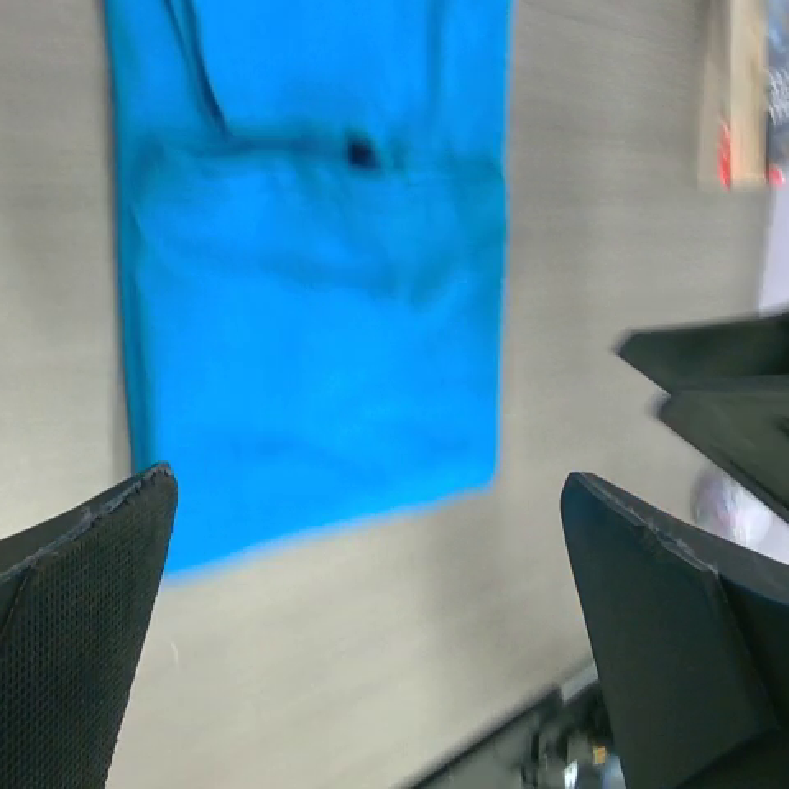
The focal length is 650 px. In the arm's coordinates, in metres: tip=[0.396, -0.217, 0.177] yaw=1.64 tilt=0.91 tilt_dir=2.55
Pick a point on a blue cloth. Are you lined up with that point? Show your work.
Blue cloth: pixel (313, 184)
Spot straight below the gripper: (144, 382)
Offset right in the picture ≈ 0.080 m
Offset up in the picture ≈ 0.084 m
Picture right, in the arm's axes = (cos(yaw), sin(yaw)) = (cos(1.64), sin(1.64)) = (-0.069, 0.998)
Picture up, in the arm's axes = (-sin(yaw), cos(yaw)) = (-0.998, -0.069)
Move = offset right * picture right + offset up * picture up = 0.080 * (-0.069, 0.998) + 0.084 * (-0.998, -0.069) = (-0.089, 0.074) m
Target = tip + move = (0.396, -0.217) + (-0.089, 0.074) = (0.307, -0.143) m
Length of the move = sqrt((-0.089)^2 + 0.074^2) = 0.116 m
Lined up (within 0.02 m)? 0.116 >= 0.02, so no
